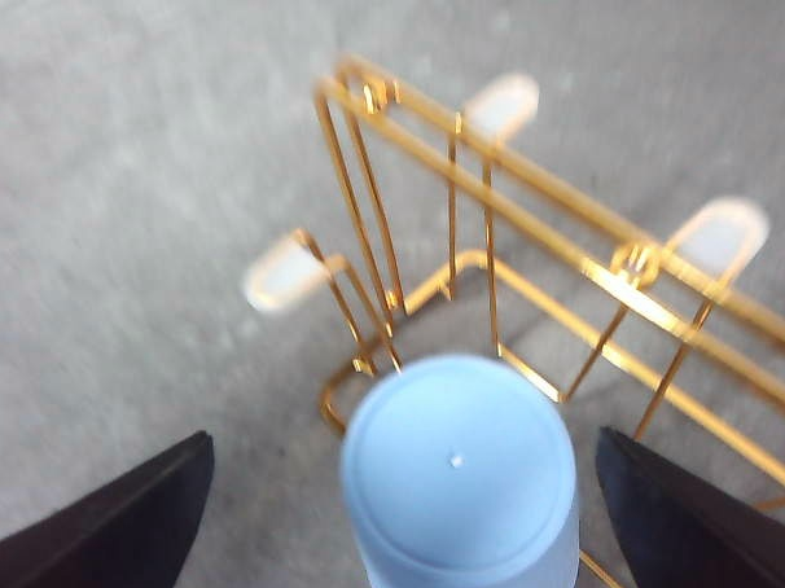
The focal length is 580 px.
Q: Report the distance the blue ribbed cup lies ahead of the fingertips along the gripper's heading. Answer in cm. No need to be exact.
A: 1
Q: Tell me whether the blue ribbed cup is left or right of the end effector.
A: right
